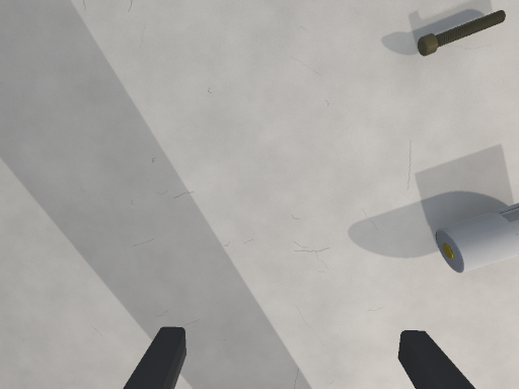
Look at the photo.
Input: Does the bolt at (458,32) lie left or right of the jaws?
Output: Right
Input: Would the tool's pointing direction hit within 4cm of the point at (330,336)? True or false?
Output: False
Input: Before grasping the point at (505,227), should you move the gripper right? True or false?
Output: True
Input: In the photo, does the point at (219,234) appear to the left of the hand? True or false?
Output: True
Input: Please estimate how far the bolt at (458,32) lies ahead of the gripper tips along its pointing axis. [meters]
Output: 0.120m
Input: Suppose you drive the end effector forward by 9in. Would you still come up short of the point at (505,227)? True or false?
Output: False
